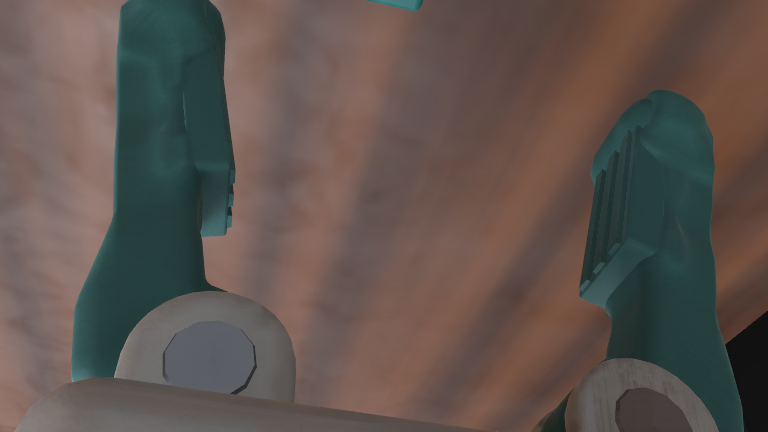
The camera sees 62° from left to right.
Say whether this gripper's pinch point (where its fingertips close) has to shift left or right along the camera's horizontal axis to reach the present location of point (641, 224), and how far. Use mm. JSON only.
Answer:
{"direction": "right", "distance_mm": 31}

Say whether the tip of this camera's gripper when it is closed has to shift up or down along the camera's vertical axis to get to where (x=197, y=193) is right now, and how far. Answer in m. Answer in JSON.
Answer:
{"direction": "down", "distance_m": 0.022}

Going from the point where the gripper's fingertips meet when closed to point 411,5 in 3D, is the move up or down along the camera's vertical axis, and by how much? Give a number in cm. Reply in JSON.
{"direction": "up", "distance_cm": 2.5}

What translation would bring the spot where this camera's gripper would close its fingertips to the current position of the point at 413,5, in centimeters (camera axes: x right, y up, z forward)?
(-0.1, 2.5, 3.0)

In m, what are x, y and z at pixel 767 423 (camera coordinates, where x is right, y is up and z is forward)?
(0.299, -0.162, 0.496)

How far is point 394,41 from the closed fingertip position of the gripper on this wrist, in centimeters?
5.7

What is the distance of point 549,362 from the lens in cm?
29.7

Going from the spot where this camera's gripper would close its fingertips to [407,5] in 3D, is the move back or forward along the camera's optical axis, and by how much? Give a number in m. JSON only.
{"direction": "forward", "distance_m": 0.030}

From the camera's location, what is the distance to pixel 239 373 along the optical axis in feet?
0.213

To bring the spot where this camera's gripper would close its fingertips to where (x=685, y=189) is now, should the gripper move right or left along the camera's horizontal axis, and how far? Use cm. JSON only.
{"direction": "right", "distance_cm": 4.2}

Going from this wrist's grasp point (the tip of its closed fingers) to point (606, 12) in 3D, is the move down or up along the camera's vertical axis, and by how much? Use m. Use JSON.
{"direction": "up", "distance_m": 0.027}

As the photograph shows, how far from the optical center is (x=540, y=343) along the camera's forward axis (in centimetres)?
28.5

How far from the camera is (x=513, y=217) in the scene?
0.223 m

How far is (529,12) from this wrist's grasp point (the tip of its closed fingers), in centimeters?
6.0

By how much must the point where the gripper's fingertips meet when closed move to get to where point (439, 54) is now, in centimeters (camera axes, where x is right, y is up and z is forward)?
(0.8, 2.0, 5.5)

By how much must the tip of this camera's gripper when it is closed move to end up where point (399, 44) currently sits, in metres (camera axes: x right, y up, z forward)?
(-0.003, 0.022, 0.053)

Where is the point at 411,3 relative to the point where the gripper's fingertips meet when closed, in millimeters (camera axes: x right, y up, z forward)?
(-1, 25, 29)
